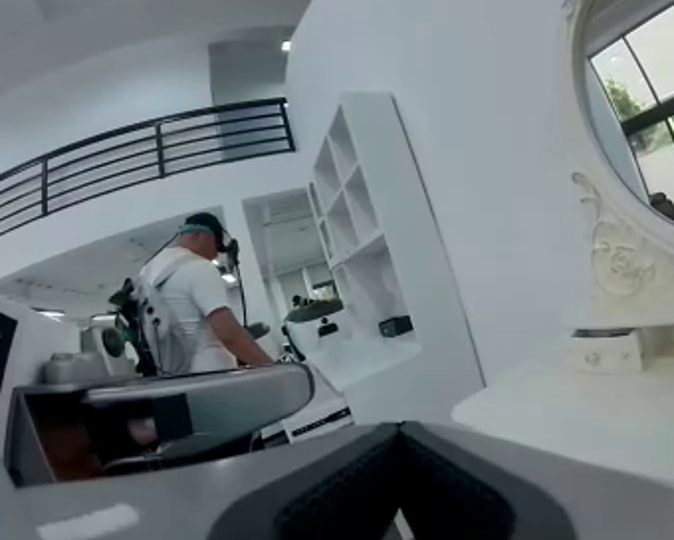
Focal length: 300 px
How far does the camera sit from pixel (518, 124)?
roughly 663 millimetres
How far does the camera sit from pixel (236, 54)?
roughly 3667 millimetres
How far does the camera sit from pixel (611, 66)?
roughly 376 millimetres
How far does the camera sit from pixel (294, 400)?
roughly 140 millimetres
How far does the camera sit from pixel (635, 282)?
roughly 419 millimetres
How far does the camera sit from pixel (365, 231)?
roughly 1367 millimetres
